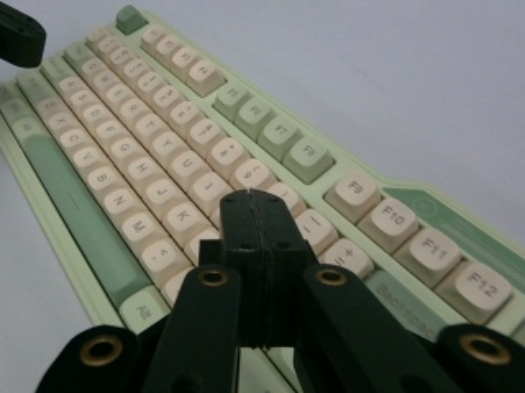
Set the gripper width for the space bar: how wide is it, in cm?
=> 1.6 cm
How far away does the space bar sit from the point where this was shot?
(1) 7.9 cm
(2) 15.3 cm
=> 2
